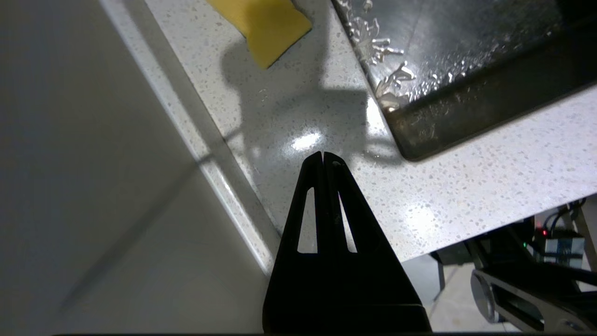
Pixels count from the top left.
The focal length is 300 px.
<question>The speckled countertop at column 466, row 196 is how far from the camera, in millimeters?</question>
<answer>303</answer>
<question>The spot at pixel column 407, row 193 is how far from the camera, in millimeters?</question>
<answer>311</answer>
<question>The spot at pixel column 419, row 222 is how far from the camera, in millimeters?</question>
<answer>318</answer>
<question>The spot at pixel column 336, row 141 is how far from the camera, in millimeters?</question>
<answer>305</answer>
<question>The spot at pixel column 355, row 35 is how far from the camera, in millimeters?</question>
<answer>505</answer>
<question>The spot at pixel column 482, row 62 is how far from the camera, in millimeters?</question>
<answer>457</answer>
